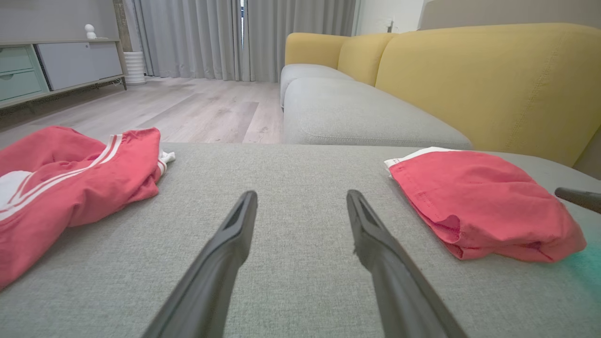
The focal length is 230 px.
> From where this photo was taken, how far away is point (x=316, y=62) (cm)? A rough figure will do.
261 centimeters
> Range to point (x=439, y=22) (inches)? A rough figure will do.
55 inches
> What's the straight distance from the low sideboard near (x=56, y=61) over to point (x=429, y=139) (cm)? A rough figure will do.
250 centimeters
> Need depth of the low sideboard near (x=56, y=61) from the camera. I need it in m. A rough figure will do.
1.59 meters
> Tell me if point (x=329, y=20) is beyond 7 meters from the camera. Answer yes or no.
No
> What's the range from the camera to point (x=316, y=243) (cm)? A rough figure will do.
22 centimeters
